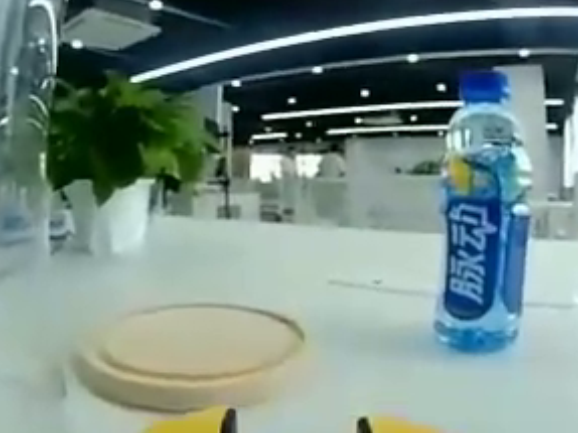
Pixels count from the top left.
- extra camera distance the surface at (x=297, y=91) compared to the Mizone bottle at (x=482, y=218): 15.8 feet
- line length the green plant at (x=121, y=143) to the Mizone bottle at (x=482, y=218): 1.8 feet
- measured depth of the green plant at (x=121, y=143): 2.1 feet
